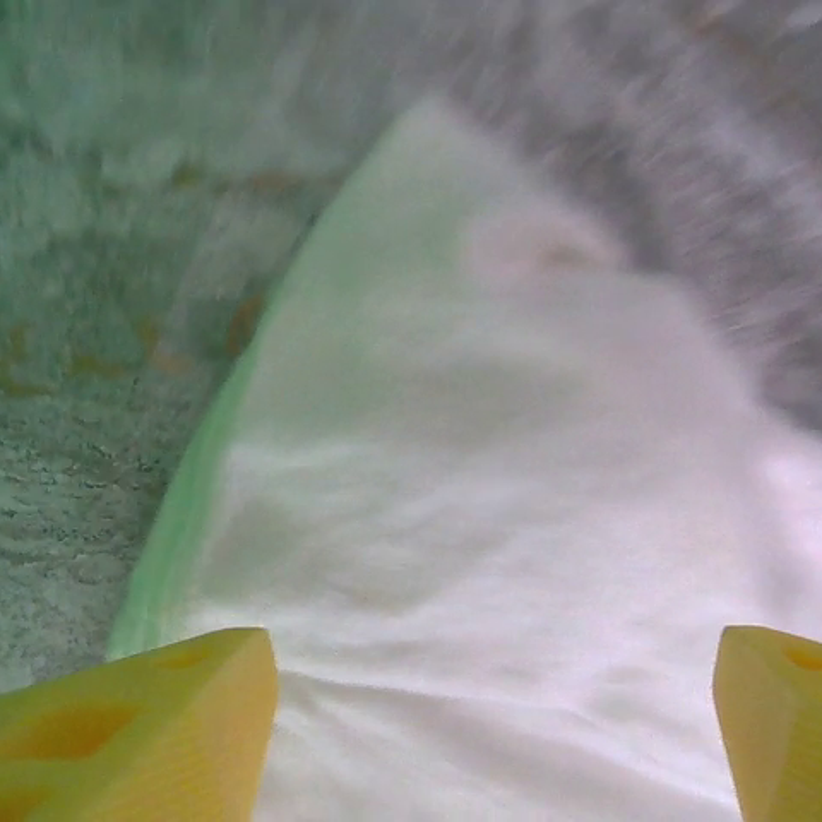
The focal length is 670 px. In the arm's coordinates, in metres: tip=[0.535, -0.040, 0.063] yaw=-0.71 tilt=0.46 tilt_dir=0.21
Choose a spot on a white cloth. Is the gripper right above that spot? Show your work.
White cloth: at (500, 504)
Where the gripper would land: (440, 582)
Offset right in the picture ≈ 0.012 m
Offset up in the picture ≈ 0.015 m
Picture right, in the arm's axes = (cos(yaw), sin(yaw)) = (cos(-0.71), sin(-0.71)) = (0.758, -0.652)
Picture up, in the arm's axes = (-sin(yaw), cos(yaw)) = (0.652, 0.758)
Move = offset right * picture right + offset up * picture up = 0.012 * (0.758, -0.652) + 0.015 * (0.652, 0.758) = (0.019, 0.004) m
Target = tip + move = (0.535, -0.040) + (0.019, 0.004) = (0.554, -0.036) m
Length of the move = sqrt(0.019^2 + 0.004^2) = 0.019 m
Lined up (within 0.02 m)? 0.019 < 0.02, so yes
